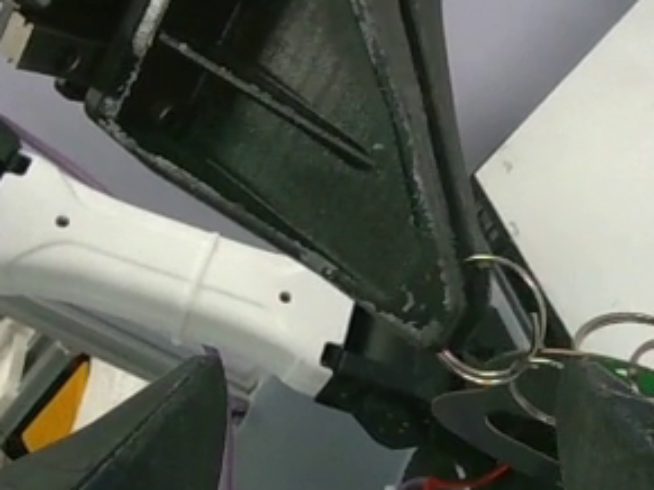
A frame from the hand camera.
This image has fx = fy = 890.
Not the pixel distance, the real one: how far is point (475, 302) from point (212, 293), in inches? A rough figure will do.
12 in
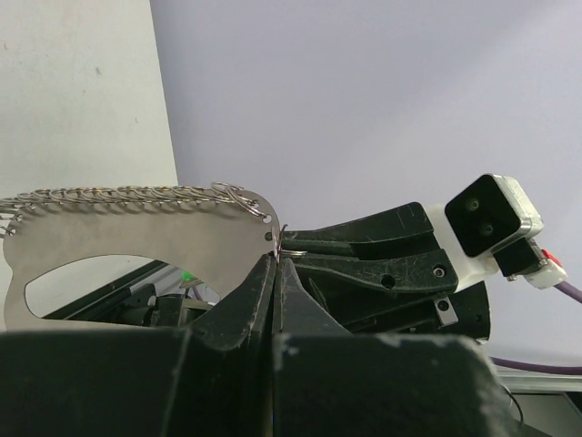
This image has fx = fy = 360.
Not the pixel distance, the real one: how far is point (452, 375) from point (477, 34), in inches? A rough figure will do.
30 in
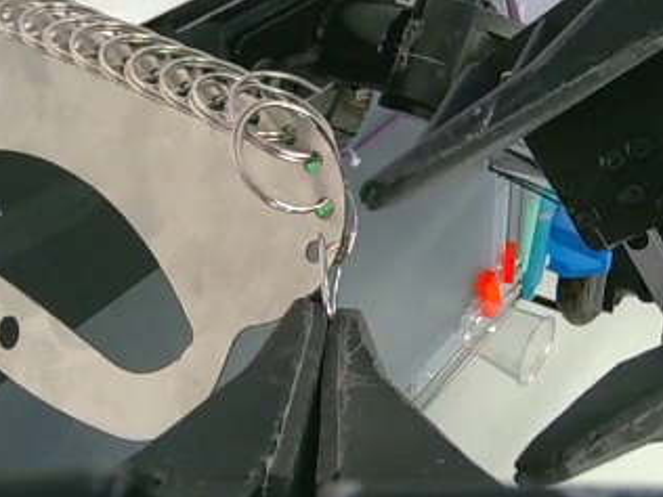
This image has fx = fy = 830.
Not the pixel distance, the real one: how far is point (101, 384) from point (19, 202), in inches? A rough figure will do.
11 in
